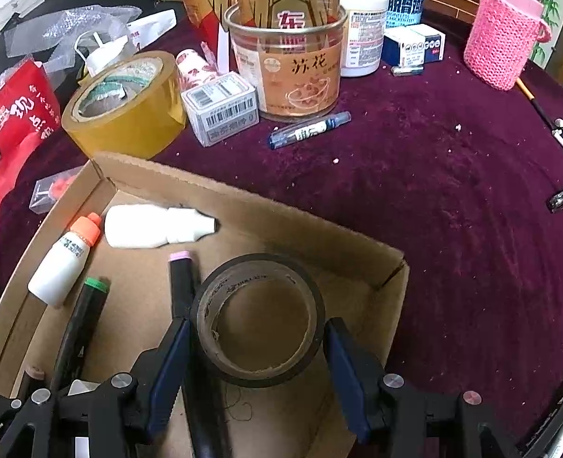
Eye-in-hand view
measured depth of the spot at (176, 354) = 8.9 cm
measured depth of the spot at (304, 139) = 20.4 cm
measured depth of the spot at (69, 112) = 17.9 cm
measured depth of the spot at (449, 402) = 6.6 cm
measured depth of the spot at (229, 230) = 16.2 cm
measured depth of the spot at (279, 82) = 18.0 cm
the spot at (264, 304) camera depth = 14.5 cm
the spot at (279, 82) distance from the spot at (449, 402) = 19.8 cm
